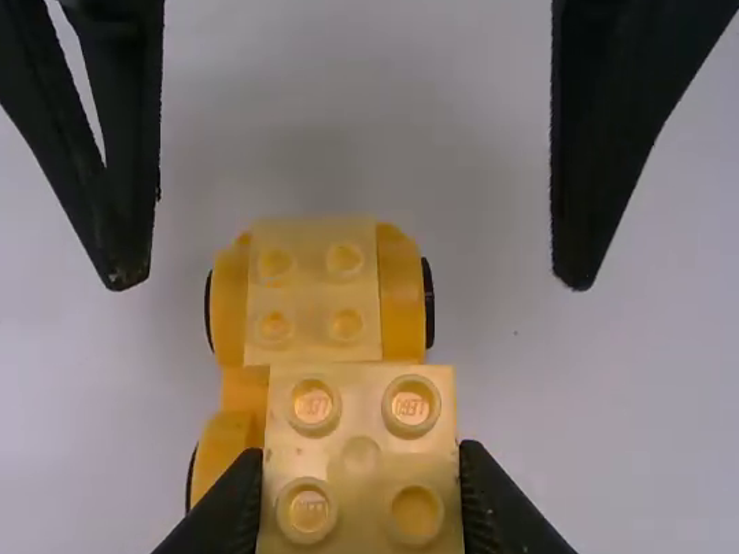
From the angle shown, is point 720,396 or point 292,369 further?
point 720,396

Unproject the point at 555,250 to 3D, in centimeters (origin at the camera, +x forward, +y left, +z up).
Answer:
(11.3, -3.9, 0.6)

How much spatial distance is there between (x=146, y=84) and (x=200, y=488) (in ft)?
0.291

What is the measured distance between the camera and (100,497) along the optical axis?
0.471 ft

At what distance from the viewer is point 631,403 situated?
15.5 centimetres

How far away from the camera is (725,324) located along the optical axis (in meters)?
0.166

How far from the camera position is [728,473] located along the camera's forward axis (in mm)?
146

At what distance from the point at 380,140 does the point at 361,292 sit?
0.097 m

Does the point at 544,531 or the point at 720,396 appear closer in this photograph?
the point at 544,531

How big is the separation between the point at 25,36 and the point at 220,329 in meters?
0.069

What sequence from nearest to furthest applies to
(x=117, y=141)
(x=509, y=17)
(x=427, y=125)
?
(x=117, y=141)
(x=427, y=125)
(x=509, y=17)

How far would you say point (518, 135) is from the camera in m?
0.199

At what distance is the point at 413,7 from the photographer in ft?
0.755

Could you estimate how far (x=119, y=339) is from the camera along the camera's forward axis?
16.4 cm

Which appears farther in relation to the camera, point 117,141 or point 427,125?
point 427,125

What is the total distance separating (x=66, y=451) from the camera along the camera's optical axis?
14.9 centimetres

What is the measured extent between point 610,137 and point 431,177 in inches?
4.06

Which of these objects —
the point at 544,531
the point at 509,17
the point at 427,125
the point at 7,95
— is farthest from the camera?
the point at 509,17

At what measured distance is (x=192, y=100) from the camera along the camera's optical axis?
207 millimetres

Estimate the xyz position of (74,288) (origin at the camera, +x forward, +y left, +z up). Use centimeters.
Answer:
(17.1, 9.6, -0.4)

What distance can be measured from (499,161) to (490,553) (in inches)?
5.94

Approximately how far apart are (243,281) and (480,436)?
8.0 cm

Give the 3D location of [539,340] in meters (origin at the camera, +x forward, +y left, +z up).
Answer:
(0.163, -0.052, -0.019)
